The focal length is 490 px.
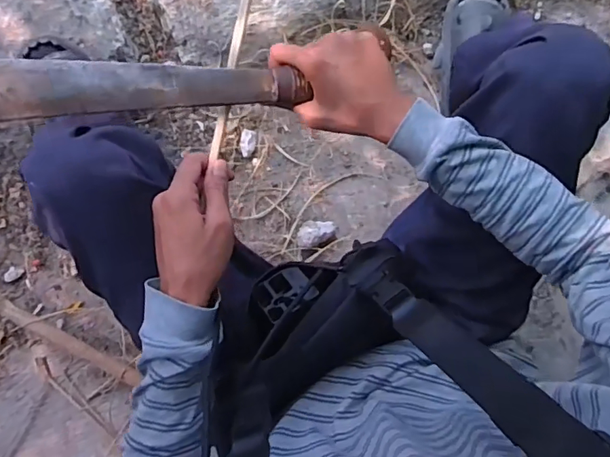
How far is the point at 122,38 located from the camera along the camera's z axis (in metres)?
0.980

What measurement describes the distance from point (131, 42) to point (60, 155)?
60.6 centimetres

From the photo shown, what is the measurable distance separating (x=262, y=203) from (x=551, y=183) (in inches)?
25.97

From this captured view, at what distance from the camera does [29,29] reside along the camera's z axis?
3.112 ft

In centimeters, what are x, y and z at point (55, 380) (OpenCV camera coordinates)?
(-51.4, 31.4, 103.2)

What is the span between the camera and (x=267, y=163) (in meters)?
1.040

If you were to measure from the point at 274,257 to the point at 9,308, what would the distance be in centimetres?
52.0

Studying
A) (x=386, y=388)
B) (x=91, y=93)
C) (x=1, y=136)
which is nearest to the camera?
(x=91, y=93)

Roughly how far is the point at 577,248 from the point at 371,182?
606 millimetres

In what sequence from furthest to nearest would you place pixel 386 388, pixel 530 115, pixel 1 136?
pixel 1 136, pixel 386 388, pixel 530 115

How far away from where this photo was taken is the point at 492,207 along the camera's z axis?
1.550 ft

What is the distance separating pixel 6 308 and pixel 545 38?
1.008 m

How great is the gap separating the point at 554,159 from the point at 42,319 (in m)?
0.977

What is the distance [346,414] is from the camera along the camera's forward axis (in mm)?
531

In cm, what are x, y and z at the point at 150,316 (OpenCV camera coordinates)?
(-14.0, 8.0, 45.6)

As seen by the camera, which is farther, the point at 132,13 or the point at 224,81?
the point at 132,13

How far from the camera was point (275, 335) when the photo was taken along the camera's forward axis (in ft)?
1.586

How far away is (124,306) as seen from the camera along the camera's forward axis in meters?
0.555

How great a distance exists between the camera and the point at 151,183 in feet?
1.874

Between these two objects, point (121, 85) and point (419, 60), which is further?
point (419, 60)

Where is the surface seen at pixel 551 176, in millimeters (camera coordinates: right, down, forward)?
(242, -51, 479)

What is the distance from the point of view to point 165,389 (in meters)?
0.458
